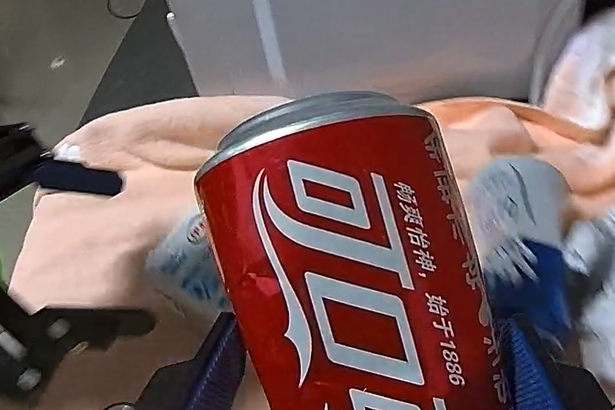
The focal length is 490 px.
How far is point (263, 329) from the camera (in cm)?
9.2
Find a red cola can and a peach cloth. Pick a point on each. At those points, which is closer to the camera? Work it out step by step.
Red cola can: at (364, 333), depth ≈ 8.8 cm
Peach cloth: at (111, 246), depth ≈ 31.5 cm
Depths: 8.8 < 31.5
Closer: red cola can
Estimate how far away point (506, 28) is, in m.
0.328
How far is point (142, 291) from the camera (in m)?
0.289
